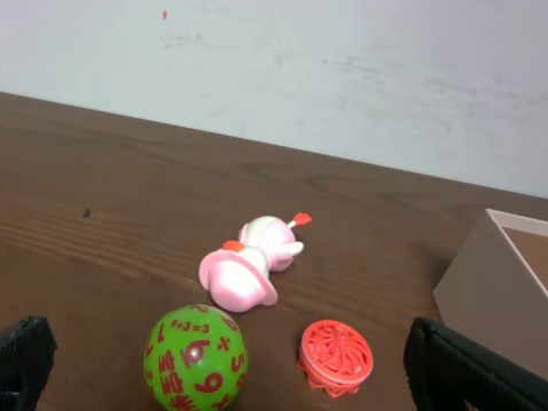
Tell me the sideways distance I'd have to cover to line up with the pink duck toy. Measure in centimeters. right by 1.1 cm
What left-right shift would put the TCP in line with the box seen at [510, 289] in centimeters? right by 20.2 cm
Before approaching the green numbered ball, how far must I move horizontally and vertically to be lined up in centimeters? left by 1.5 cm and down by 9.4 cm
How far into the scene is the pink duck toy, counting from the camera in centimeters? 29.5 cm
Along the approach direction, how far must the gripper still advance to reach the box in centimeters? 13.5 cm
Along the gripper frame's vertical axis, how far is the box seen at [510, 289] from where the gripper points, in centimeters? down by 9.3 cm
